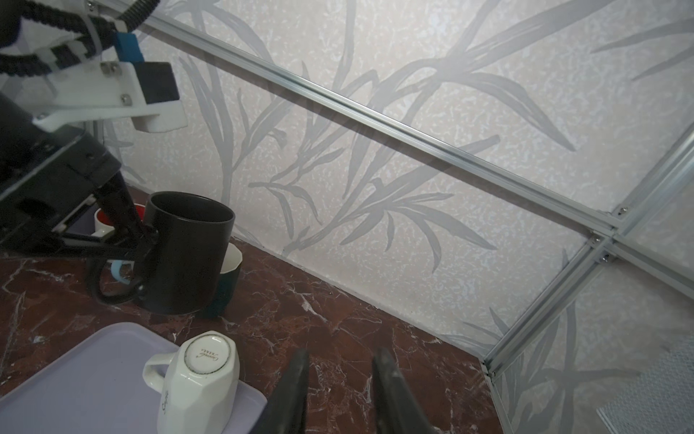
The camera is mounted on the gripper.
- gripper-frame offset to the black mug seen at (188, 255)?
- Move the gripper 0.138 meters to the left, 0.044 meters down and 0.131 meters forward.
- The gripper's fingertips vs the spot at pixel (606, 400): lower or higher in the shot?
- The gripper's fingertips are higher in the shot.
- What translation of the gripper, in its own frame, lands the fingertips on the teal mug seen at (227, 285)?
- In the gripper's own frame, the offset from the fingertips to the teal mug seen at (227, 285) is 0.178 meters to the left, 0.188 meters down and 0.255 meters forward.
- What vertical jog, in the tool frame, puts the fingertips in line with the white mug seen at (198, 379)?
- The gripper should go 0.164 meters down.
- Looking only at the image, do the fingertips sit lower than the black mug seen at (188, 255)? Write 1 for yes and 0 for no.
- 1.
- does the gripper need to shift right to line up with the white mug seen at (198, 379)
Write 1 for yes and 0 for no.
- 0
